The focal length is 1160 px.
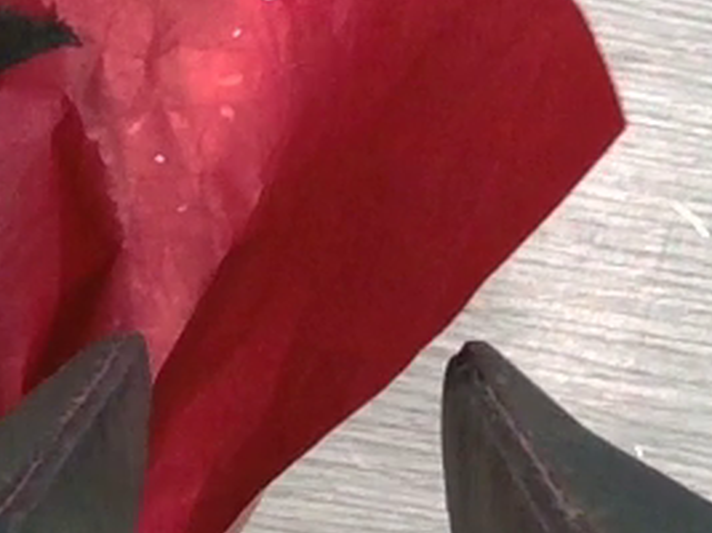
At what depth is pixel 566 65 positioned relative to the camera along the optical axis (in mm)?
133

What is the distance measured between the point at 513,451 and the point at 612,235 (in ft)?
0.479

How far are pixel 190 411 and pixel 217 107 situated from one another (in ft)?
0.170

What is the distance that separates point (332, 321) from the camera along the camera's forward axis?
0.161m

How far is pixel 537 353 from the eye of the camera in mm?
248

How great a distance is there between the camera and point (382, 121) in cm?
16.9

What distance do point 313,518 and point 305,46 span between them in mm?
110

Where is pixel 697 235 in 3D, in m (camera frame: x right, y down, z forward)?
(0.072, -0.007, 0.246)

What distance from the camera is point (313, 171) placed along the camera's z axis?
0.606ft

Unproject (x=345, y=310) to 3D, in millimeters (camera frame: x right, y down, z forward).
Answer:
(-2, 6, 158)

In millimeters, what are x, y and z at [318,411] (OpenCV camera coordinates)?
(-5, 19, 153)

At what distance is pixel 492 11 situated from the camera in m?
0.152

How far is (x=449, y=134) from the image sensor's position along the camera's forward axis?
0.151 meters

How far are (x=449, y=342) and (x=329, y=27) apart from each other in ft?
0.283

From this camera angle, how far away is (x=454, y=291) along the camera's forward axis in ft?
0.439

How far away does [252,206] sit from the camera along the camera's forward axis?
0.663 feet
